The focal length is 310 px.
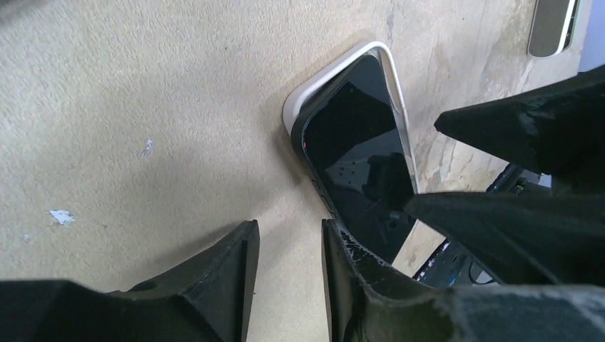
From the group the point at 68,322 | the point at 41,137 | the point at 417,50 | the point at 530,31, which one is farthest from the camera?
the point at 530,31

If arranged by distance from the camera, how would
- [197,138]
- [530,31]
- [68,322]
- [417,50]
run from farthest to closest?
[530,31] > [417,50] > [197,138] > [68,322]

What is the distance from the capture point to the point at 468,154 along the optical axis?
0.305 m

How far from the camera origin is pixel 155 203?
0.410 feet

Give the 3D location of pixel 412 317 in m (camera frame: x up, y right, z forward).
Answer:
(-0.017, 0.013, 0.036)

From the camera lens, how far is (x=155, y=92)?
0.113 metres

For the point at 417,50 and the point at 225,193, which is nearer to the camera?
the point at 225,193

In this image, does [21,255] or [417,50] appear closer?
[21,255]

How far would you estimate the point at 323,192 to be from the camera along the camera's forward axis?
0.162m

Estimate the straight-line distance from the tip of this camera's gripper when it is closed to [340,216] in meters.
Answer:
0.039

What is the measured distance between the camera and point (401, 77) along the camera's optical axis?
0.666ft

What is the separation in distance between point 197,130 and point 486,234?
13.6 centimetres

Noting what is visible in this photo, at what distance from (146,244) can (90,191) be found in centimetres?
3.2

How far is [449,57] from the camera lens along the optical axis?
0.765 ft

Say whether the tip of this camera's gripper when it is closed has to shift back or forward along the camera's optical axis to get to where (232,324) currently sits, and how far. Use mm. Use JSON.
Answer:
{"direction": "back", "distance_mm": 55}

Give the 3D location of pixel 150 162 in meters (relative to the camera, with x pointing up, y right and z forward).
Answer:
(0.005, -0.061, 0.119)

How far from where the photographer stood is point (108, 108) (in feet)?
0.346

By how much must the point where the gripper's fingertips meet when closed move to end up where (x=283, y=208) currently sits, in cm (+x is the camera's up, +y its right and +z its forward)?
(0.6, -0.5, 2.2)

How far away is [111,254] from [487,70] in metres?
0.318

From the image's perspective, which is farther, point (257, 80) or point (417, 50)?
point (417, 50)

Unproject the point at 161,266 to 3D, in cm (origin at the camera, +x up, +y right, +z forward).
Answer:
(-4.1, -6.4, 13.4)

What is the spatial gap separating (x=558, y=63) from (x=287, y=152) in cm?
44.9

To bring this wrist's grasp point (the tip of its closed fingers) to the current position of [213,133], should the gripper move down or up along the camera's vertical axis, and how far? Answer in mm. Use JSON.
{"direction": "up", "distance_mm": 42}

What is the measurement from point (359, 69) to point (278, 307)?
148 millimetres

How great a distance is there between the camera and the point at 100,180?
4.34 inches

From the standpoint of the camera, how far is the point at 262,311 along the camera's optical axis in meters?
0.182

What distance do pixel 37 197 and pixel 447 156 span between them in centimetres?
28.1
